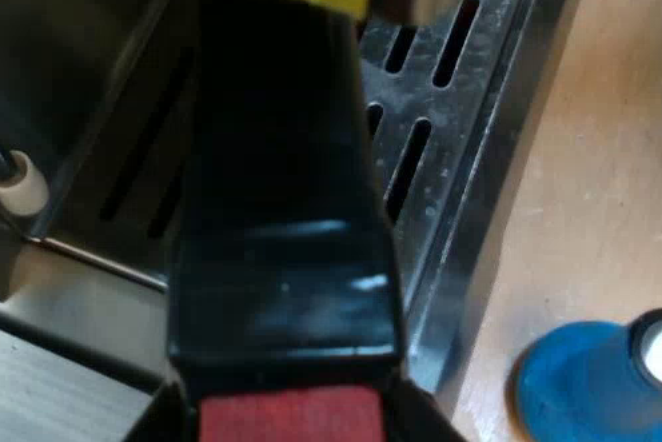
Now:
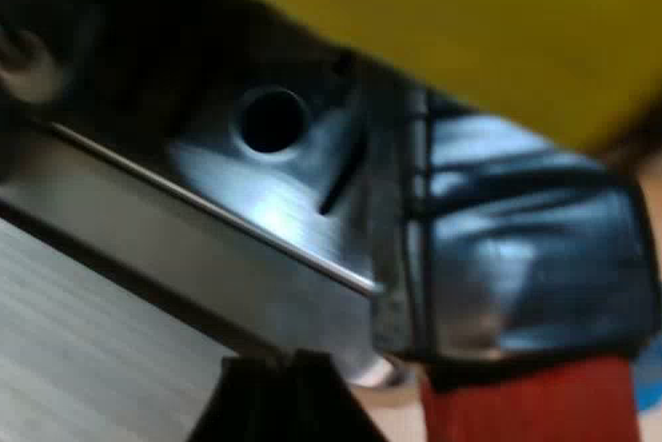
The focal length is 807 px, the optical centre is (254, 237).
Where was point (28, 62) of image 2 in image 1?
[21, 179]
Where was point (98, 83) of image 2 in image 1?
[87, 203]
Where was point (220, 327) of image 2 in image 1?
hidden
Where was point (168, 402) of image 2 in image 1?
out of view
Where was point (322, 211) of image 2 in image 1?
hidden
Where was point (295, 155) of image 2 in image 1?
hidden
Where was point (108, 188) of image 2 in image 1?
[103, 294]
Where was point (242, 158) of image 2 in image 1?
hidden
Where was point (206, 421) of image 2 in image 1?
on the gripper
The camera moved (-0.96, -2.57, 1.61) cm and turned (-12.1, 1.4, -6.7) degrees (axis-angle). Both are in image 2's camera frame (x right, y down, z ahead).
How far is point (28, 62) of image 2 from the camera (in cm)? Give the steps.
In image 1: (21, 179)
Lens distortion: small
Corrected for the turn = (21, 179) rotated by (12.1, -1.4, 6.7) degrees = (8, -28)
Parallax in y = -28 - 62 = -90 px
Pixels from centre = -28 - 237 = -265 px
Depth = (focal length * move down - pixels from centre * move ahead) / parallax = (807 * (-2.57) - (-265) * 1.61) / (-90) = (-2073.99 - (-426.65)) / (-90) = -1647.34 / (-90) = 18.3 cm
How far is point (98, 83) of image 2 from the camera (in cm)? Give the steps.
In image 1: (87, 203)
Lens distortion: small
Corrected for the turn = (87, 203) rotated by (12.1, -1.4, 6.7) degrees = (76, 6)
Parallax in y = 6 - 83 = -77 px
Pixels from centre = 6 - 237 = -231 px
Depth = (focal length * move down - pixels from centre * move ahead) / parallax = (807 * (-2.57) - (-231) * 1.61) / (-77) = (-2073.99 - (-371.91)) / (-77) = -1702.08 / (-77) = 22.1 cm
